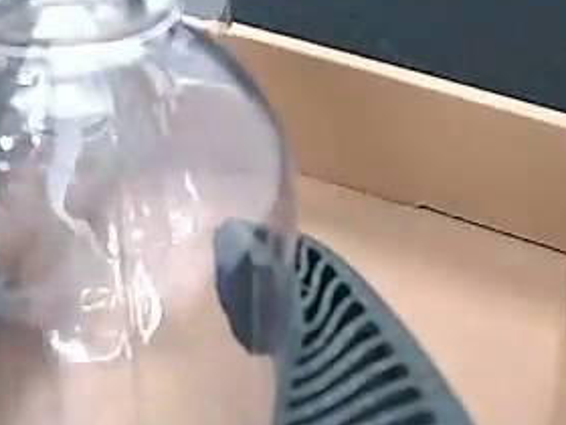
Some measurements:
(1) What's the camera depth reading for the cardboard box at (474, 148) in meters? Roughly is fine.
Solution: 0.27 metres
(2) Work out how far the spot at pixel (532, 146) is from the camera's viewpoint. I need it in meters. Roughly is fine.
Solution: 0.26 metres
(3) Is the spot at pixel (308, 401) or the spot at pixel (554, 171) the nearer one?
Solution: the spot at pixel (308, 401)
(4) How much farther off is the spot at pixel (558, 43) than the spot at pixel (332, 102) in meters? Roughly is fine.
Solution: 0.08 metres
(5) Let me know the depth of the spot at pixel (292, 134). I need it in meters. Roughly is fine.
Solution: 0.29 metres
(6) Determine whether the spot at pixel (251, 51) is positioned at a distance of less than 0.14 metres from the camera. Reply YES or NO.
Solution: NO
